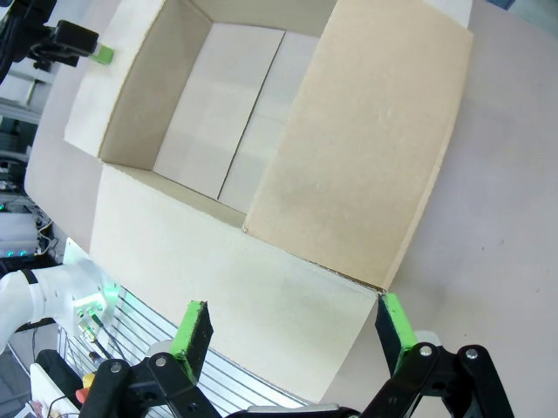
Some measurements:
> Locate the box with one point. If something is missing from the image, reply 'None'.
(x=131, y=96)
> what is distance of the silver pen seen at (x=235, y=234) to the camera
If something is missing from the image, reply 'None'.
None
